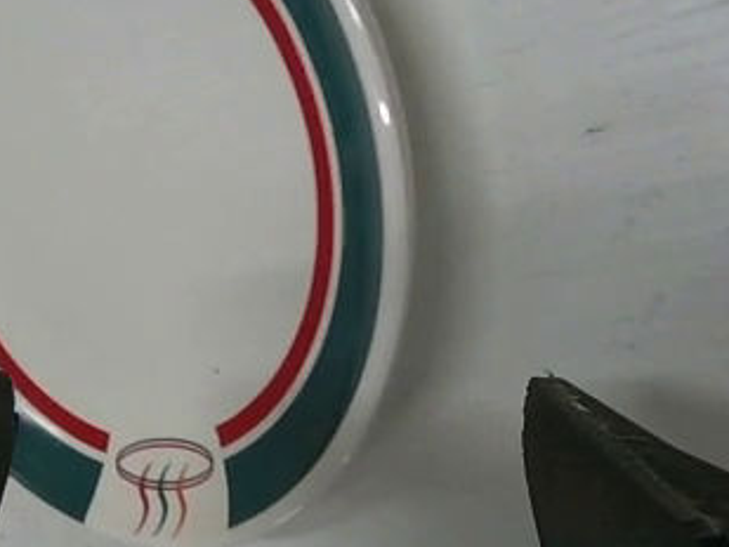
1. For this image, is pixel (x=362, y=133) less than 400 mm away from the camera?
Yep.
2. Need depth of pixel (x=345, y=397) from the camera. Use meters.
0.190 m.
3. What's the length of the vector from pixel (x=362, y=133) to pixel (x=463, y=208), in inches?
1.1 in.
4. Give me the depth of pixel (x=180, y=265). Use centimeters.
22.1 cm.
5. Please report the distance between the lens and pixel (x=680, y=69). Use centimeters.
16.2 cm.
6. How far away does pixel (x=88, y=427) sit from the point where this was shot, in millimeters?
246 mm.
